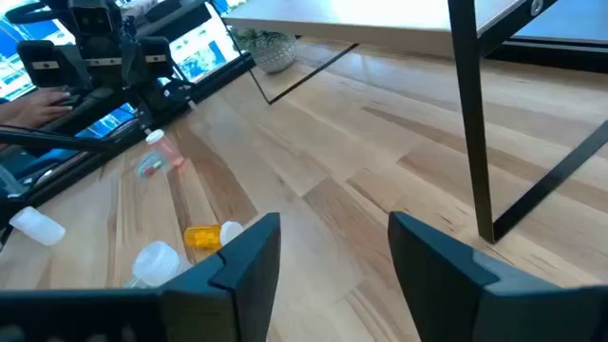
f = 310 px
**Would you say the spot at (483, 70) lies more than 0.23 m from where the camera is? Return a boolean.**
True

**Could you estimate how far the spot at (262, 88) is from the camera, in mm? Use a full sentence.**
The estimated depth of the spot at (262, 88) from the camera is 578 mm.

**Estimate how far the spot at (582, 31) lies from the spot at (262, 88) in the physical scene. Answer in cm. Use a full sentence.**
The distance separating the spot at (262, 88) and the spot at (582, 31) is roughly 45.5 cm.

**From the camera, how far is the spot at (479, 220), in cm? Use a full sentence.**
The camera sees the spot at (479, 220) at a depth of 19.6 cm.

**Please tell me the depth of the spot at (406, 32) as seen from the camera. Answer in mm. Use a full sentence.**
The spot at (406, 32) sits 149 mm from the camera.

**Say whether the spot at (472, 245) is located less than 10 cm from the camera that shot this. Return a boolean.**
False

